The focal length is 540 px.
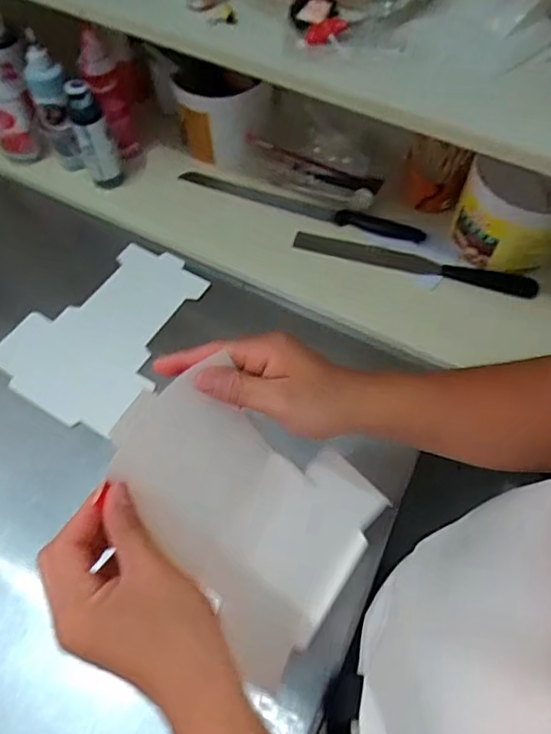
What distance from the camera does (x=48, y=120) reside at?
0.73m

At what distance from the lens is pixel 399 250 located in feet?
2.44

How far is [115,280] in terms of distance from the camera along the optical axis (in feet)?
2.40

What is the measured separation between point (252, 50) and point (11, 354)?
0.45m

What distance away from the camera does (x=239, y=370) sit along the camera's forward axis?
0.34 metres

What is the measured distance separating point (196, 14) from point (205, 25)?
1.3 centimetres

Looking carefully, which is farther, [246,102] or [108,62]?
[246,102]

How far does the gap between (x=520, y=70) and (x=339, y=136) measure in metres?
0.30

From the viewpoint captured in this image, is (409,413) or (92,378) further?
(92,378)

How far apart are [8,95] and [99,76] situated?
0.418 feet

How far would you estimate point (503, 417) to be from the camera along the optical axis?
1.215 ft

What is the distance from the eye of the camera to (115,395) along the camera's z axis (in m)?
0.65

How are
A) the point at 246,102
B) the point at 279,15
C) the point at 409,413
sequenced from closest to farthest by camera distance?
the point at 409,413
the point at 279,15
the point at 246,102

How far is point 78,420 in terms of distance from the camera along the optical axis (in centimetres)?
63.8

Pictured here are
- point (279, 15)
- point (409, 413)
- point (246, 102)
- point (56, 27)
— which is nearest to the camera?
point (409, 413)

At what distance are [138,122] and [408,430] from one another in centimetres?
66.1

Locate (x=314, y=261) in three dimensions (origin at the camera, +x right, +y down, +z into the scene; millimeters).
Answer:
(54, -145, 740)

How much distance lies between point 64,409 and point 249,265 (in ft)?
0.98

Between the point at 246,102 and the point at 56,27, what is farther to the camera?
the point at 246,102

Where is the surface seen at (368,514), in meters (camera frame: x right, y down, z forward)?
(0.081, 0.128, 0.470)

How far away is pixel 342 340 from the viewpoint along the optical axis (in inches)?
28.49

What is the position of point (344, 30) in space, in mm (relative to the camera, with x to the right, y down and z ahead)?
(69, -336, 537)

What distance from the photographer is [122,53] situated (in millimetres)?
730
